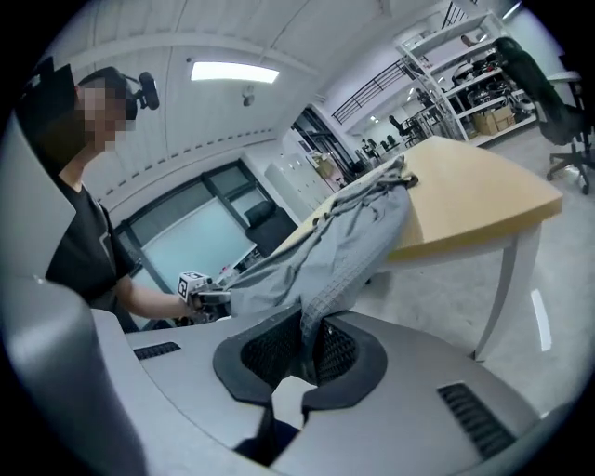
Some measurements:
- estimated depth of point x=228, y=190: 264 cm
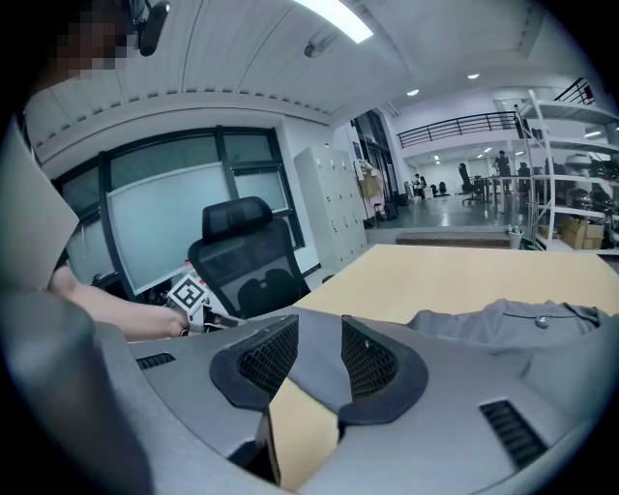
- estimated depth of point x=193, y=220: 153 cm
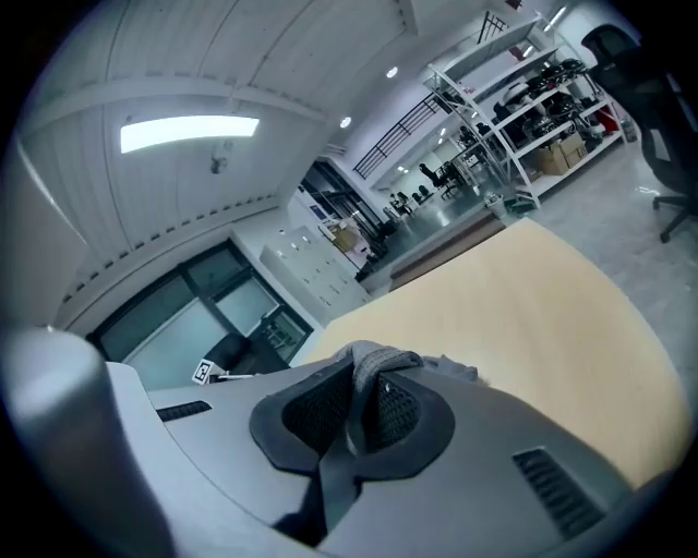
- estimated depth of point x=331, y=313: 227 cm
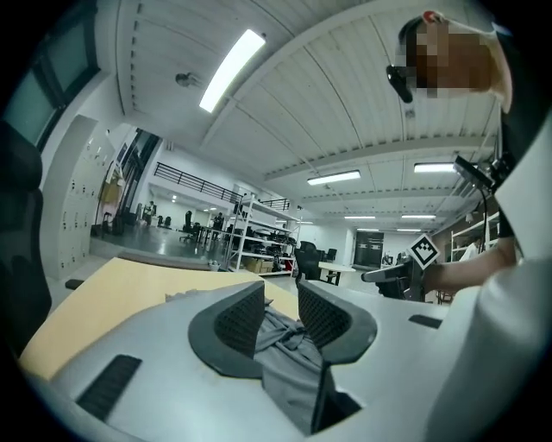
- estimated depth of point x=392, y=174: 225 cm
